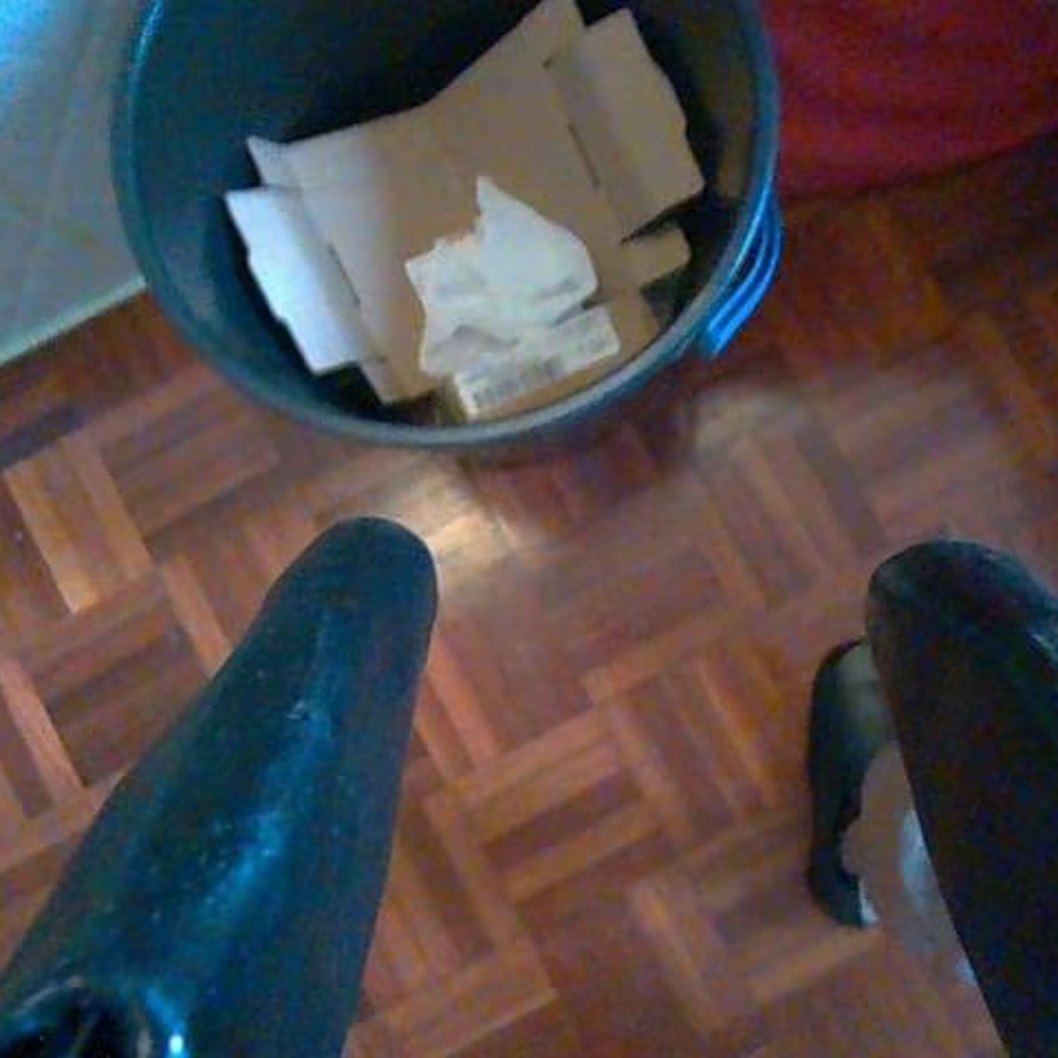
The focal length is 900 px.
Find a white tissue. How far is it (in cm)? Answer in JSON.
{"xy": [494, 285], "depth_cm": 49.3}
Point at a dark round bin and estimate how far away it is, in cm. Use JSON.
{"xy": [274, 93], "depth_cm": 45.0}
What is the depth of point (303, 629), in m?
0.07
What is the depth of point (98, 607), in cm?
65.9
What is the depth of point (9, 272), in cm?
53.5
